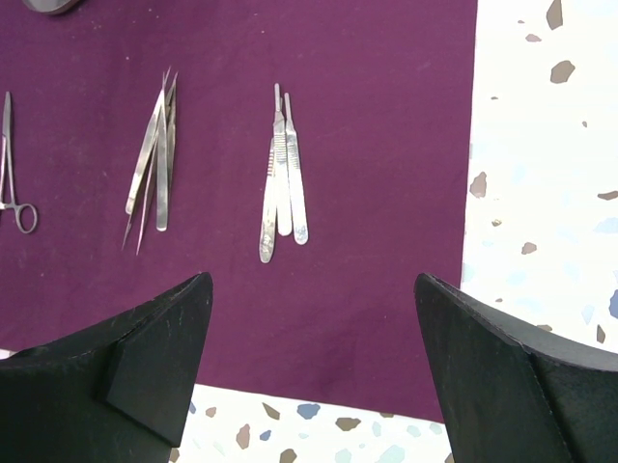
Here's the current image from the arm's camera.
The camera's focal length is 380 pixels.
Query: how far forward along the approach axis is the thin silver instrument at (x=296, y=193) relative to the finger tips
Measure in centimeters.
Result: Close to 13.9 cm.
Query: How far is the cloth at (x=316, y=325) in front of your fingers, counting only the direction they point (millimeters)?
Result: 55 mm from the fingertips.
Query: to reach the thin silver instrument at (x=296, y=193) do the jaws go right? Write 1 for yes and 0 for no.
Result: 0
